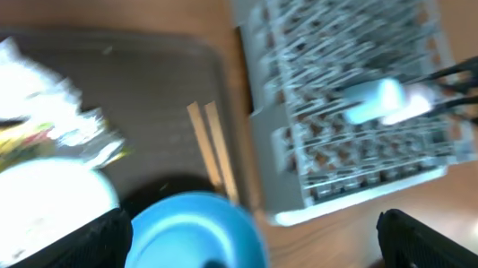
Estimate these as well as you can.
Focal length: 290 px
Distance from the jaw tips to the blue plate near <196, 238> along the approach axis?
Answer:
Approx. 20.0 cm.
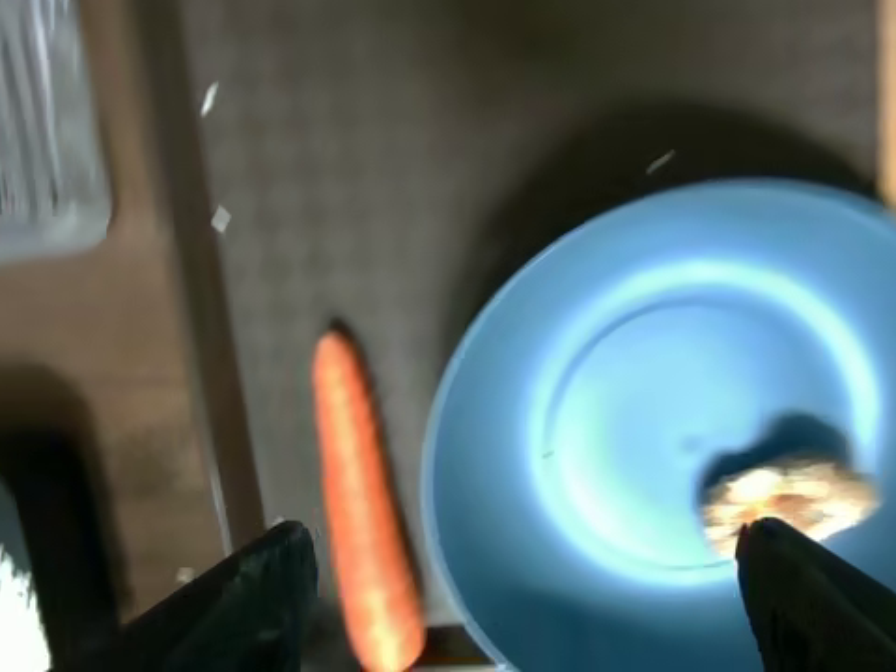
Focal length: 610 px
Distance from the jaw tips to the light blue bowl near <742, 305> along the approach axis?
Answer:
Approx. 14.7 cm.
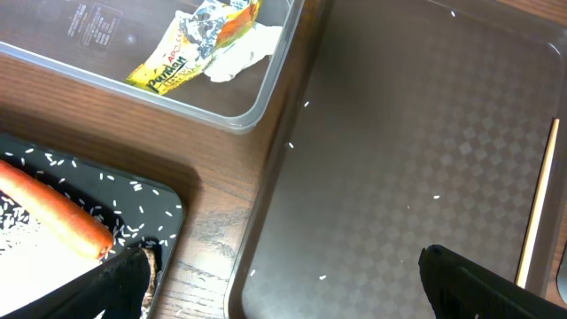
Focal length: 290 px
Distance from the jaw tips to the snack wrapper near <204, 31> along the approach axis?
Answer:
Approx. 20.8 cm.
